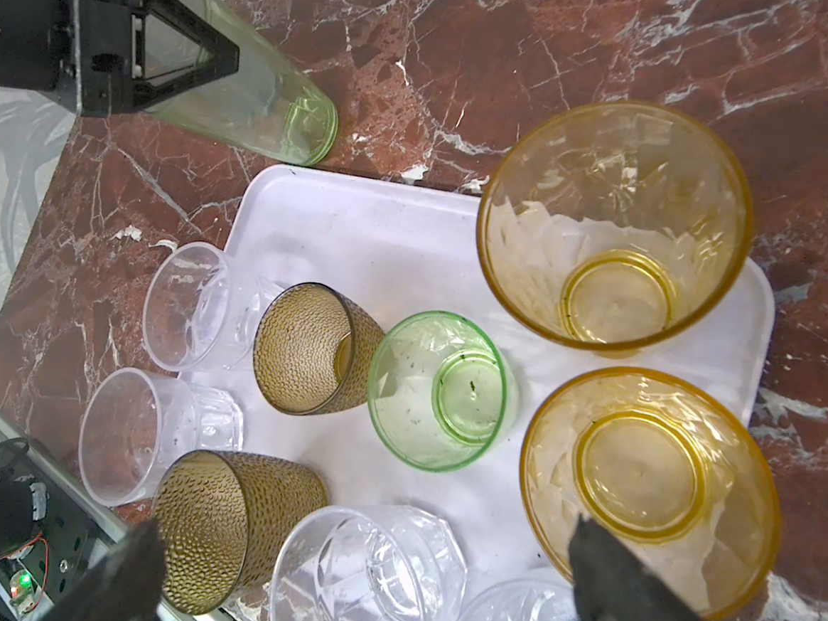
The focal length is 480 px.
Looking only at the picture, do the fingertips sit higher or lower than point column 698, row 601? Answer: higher
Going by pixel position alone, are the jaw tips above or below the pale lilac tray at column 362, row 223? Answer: below
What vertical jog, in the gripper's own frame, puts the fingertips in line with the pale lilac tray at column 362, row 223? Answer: down: 5.3 cm
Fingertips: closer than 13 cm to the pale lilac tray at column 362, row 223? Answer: no
